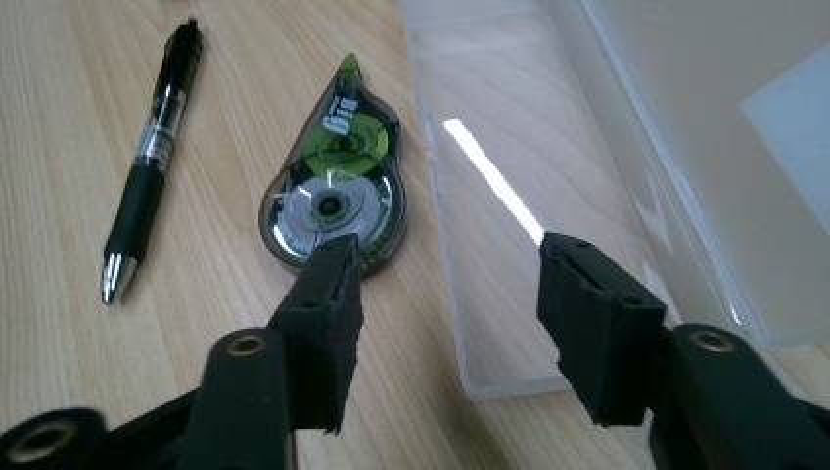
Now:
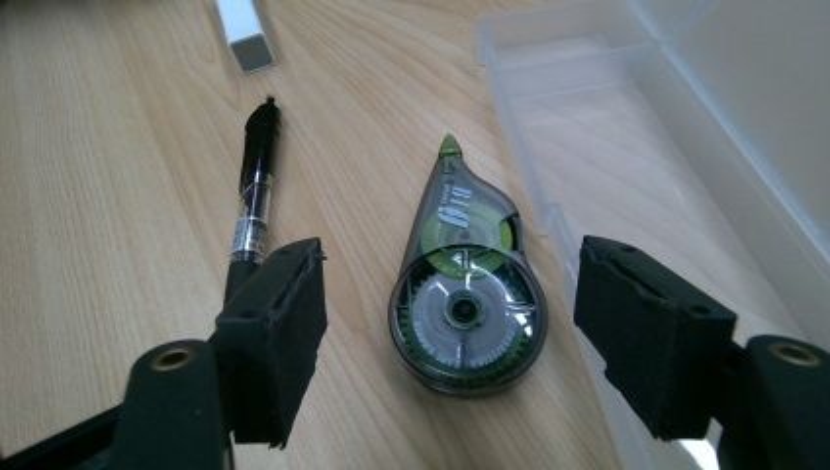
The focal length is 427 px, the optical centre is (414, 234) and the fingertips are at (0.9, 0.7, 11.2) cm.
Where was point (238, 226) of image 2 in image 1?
[142, 133]
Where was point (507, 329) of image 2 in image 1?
[366, 223]
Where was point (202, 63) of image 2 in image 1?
out of view
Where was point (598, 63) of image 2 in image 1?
out of view
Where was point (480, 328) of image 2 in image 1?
[341, 220]
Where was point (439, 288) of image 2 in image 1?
[311, 186]
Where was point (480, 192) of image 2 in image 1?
[366, 104]
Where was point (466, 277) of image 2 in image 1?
[335, 177]
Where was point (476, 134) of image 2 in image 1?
[384, 55]
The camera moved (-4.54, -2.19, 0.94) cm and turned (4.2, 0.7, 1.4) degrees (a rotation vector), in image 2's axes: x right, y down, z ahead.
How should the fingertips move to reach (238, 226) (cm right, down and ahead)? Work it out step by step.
In image 1: (142, 133)
Lens distortion: small
Without the rotation = (142, 133) rotated by (-4.2, -0.7, -1.4) degrees = (136, 172)
Disparity in x = 136 - 238 = -102 px
Pixels from centre = 136 - 414 = -278 px
Depth = (focal length · move right - pixels from centre · move ahead) / disparity = (427 · (-4.54) - (-278) · 0.94) / (-102) = (-1938.58 - (-261.32)) / (-102) = -1677.26 / (-102) = 16.4 cm
Right of the camera = (x - centre x) · depth / focal length = (238 - 414) · 16.4 / 427 = -6.8 cm
Down from the camera = (y - centre y) · depth / focal length = (226 - 234) · 16.4 / 427 = -0.3 cm
Offset = (right, down, depth) - fingertips = (-6.8, -0.3, 16.4) - (0.9, 0.7, 11.2) = (-7.7, -1.0, 5.2) cm
If I closed now, would that point be between the fingertips? no
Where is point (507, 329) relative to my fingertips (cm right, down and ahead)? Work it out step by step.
In image 1: (366, 223)
Lens distortion: small
Without the rotation = (366, 223) rotated by (-4.2, -0.7, -1.4) degrees = (361, 256)
Disparity in x = 361 - 507 = -146 px
Pixels from centre = 361 - 414 = -53 px
Depth = (focal length · move right - pixels from centre · move ahead) / disparity = (427 · (-4.54) - (-53) · 0.94) / (-146) = (-1938.58 - (-49.82)) / (-146) = -1888.76 / (-146) = 12.9 cm
Right of the camera = (x - centre x) · depth / focal length = (507 - 414) · 12.9 / 427 = 2.8 cm
Down from the camera = (y - centre y) · depth / focal length = (329 - 234) · 12.9 / 427 = 2.9 cm
Offset = (right, down, depth) - fingertips = (2.8, 2.9, 12.9) - (0.9, 0.7, 11.2) = (1.9, 2.2, 1.7) cm
If I closed now, would that point be between the fingertips? no
